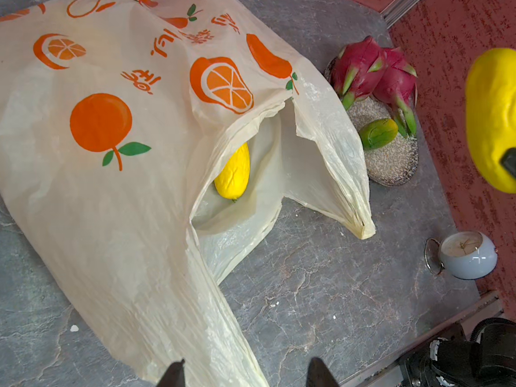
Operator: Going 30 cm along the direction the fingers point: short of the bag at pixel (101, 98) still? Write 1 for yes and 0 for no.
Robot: 0
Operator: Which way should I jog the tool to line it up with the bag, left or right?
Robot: left
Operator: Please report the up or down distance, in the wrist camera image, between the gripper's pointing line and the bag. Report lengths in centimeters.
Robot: up 5.5 cm
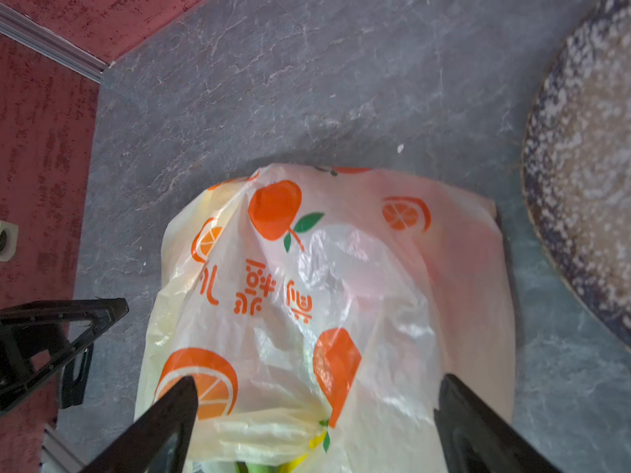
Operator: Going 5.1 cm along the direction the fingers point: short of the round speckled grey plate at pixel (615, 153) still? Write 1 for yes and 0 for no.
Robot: 1
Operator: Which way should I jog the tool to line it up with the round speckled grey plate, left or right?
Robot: right
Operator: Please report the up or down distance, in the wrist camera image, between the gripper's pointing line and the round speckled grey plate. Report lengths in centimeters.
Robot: up 5.6 cm
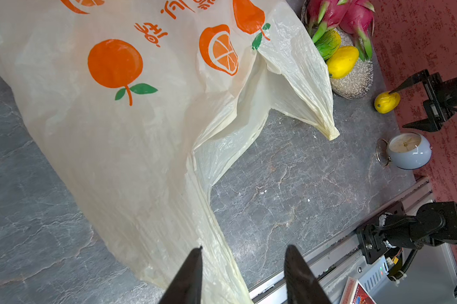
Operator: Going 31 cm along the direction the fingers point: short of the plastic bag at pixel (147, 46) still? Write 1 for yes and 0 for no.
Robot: 0
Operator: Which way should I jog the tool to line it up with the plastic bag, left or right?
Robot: left
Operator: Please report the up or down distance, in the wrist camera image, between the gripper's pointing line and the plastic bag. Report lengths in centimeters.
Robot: up 6.5 cm
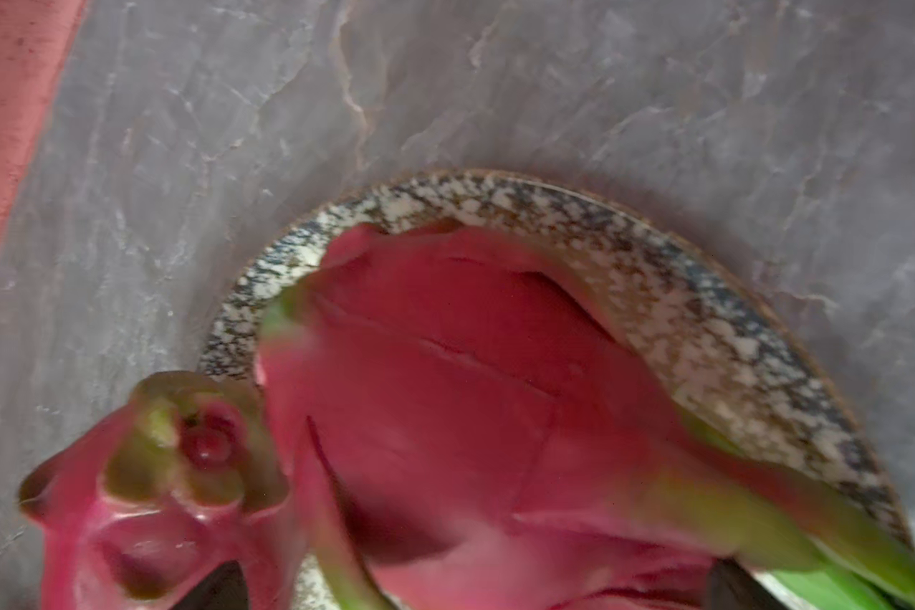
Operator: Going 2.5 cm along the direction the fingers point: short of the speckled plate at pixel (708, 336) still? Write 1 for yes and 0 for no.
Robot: 1
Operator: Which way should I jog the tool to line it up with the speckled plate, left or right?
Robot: right
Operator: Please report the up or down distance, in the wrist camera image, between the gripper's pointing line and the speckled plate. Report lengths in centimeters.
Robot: up 2.4 cm
